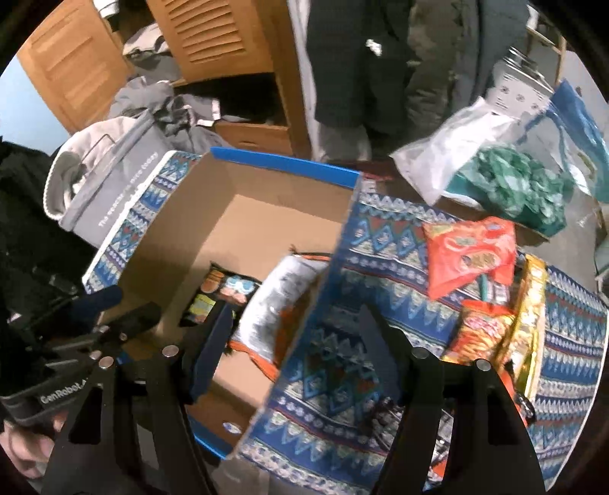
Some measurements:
**Question:** i need the depth for point (389, 313)
Answer in cm. A rough figure will do. Format: JSON
**Answer:** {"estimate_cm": 25}

**Question:** Give me the range from the camera to the orange packet near (470, 251). Answer in cm. A rough figure will do. Format: JSON
**Answer:** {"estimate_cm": 24}

**Question:** Given 7.6 centimetres, is the orange-red packet near (483, 331) nearer the camera than that? Format: JSON
**Answer:** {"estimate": false}

**Question:** If you stretched a string from point (387, 205) straight to the orange packet near (470, 251), how long would it be? Answer in cm. A rough figure will do. Format: JSON
**Answer:** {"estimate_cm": 14}

**Question:** what depth is point (157, 120) at
Answer in cm. A rough figure will do. Format: JSON
**Answer:** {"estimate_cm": 65}

